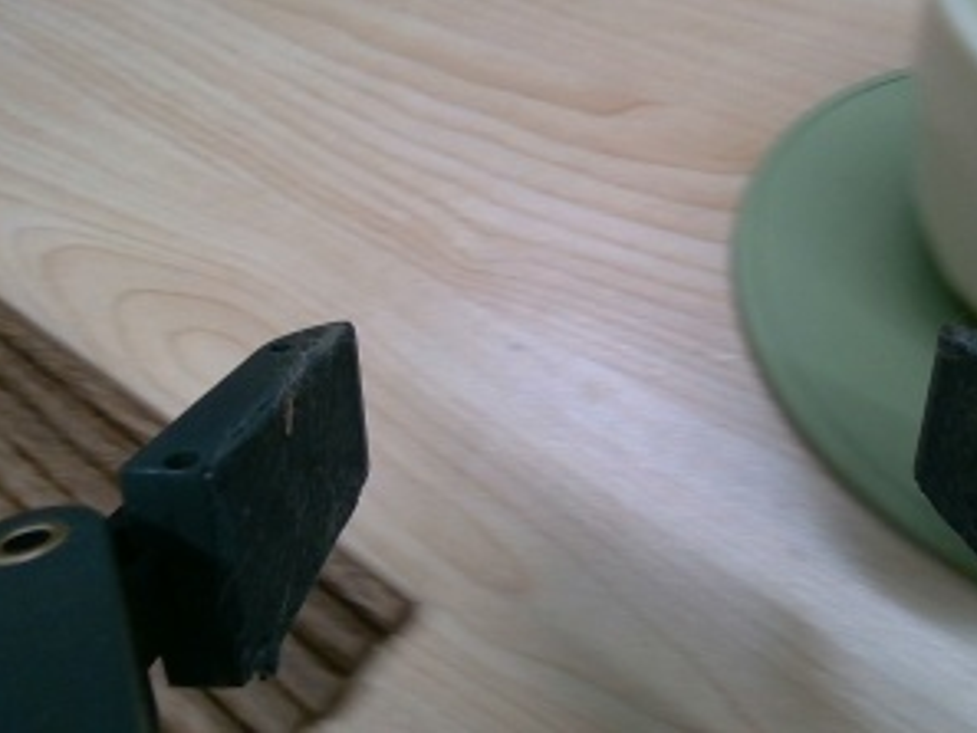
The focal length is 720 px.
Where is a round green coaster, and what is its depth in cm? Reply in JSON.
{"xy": [847, 297], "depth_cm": 15.7}
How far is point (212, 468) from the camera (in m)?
0.063
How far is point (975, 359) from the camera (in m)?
0.086
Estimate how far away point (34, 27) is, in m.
0.251
